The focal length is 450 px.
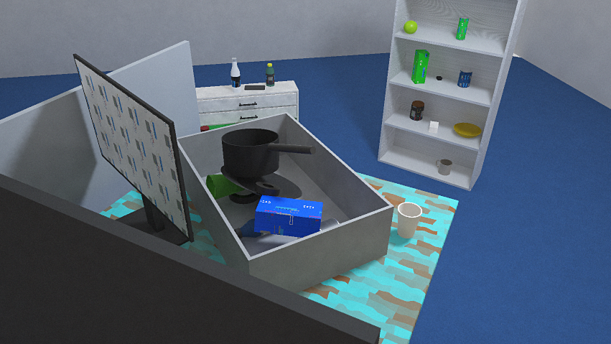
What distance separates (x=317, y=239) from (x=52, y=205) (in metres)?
0.610

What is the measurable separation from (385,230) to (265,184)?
35.3 centimetres

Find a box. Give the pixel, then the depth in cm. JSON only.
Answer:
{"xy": [287, 216], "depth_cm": 113.8}

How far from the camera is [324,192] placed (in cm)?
146.1

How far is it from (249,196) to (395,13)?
180.0cm

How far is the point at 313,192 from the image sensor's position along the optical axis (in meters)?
1.464

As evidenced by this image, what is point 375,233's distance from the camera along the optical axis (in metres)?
1.161

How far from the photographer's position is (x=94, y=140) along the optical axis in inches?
53.81

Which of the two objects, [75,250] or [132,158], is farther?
[132,158]

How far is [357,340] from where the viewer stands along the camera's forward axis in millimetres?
422

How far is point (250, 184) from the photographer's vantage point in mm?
1336

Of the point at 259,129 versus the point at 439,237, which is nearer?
the point at 439,237

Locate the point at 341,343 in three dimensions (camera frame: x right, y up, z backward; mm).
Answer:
(35, -166, -436)

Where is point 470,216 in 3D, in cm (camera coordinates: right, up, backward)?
(102.1, -27.6, -277.6)

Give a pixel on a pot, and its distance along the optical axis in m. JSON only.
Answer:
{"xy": [255, 155], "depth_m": 1.264}

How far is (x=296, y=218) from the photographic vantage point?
3.734ft

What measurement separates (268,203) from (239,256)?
0.186 meters

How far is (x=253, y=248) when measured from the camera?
1248 mm

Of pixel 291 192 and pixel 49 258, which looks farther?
pixel 291 192

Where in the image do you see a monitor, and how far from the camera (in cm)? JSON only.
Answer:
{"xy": [139, 154], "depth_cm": 110.2}
